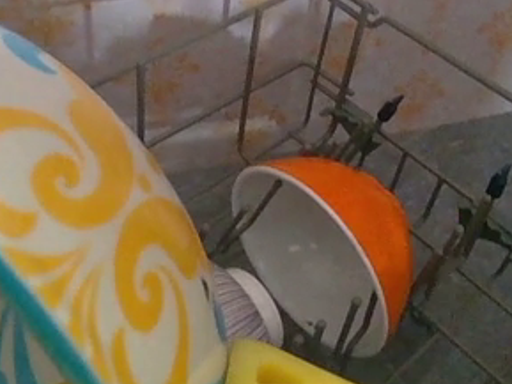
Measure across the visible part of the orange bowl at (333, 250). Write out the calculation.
True span ~ 10.9 cm
Edges: (244, 168), (403, 312)
Span in the image = sqrt((403 - 244)**2 + (312 - 168)**2) = 215 px
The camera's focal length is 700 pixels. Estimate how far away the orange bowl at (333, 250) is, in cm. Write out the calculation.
Distance = focal length * true span / span in the image = 700 * 10.9 / 215 = 35.5 cm
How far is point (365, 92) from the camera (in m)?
0.549
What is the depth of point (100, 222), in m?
0.064
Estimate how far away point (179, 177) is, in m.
0.538
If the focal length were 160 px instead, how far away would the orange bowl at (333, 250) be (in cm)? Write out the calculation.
Distance = focal length * true span / span in the image = 160 * 10.9 / 215 = 8.1 cm
